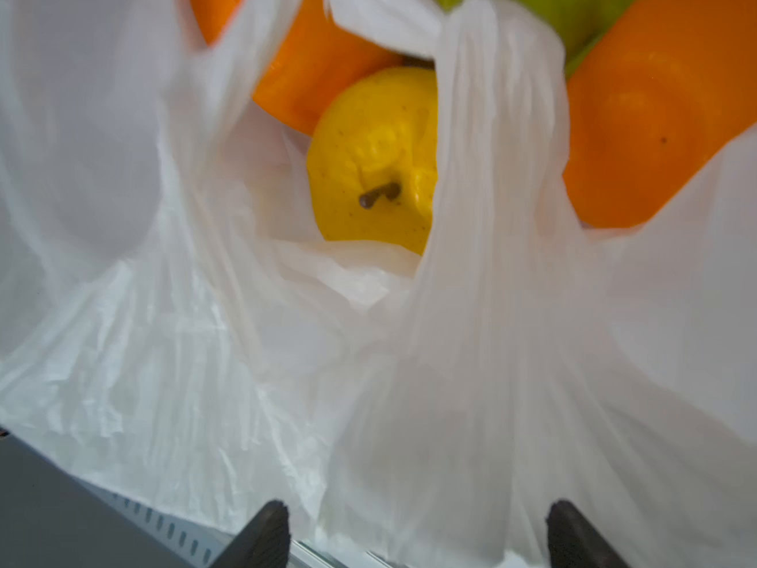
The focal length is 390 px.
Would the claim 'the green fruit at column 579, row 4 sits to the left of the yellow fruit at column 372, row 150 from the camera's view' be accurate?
No
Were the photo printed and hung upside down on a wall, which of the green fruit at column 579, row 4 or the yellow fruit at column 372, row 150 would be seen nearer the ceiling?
The yellow fruit
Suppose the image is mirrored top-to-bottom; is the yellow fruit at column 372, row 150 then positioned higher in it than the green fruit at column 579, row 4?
Yes
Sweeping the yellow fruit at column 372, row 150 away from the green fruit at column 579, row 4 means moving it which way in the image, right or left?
Left
